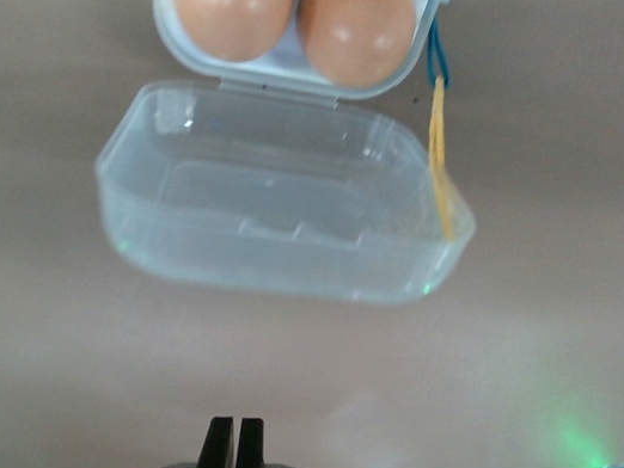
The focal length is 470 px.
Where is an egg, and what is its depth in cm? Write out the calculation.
Pixel: (356, 24)
Edges: (299, 34), (414, 34)
Span in pixels = 414 - 299 = 115 px
True span: about 4.2 cm
Distance from the camera = focal length * true span / span in pixels = 470 * 4.2 / 115 = 17.2 cm
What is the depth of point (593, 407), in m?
0.422
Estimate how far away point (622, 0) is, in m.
0.198
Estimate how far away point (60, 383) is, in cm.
37.3
